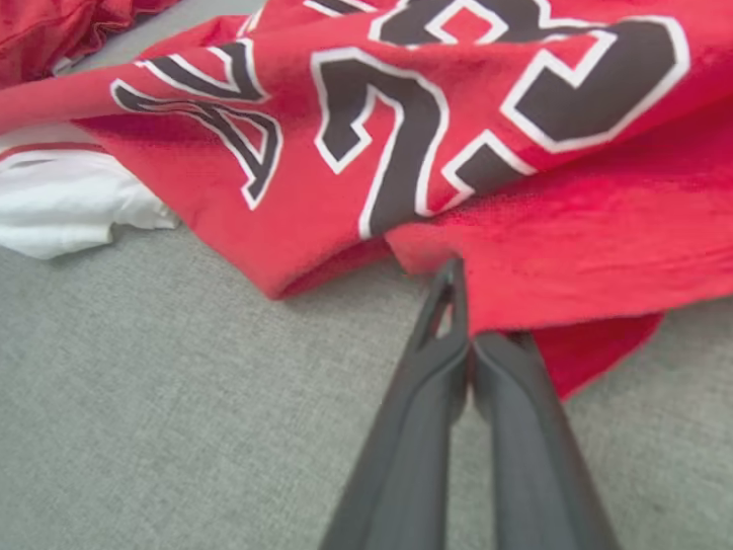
Say the depth of pixel column 8, row 20.
33.9 cm
Determine the additional camera distance of pixel column 335, row 134 over pixel column 730, row 384.
4.8 cm
Quick one: pixel column 671, row 501 or pixel column 389, row 160, which is farther out from the camera?
Pixel column 389, row 160
How distant is pixel column 389, row 160 from pixel column 335, row 134?
2.4 cm
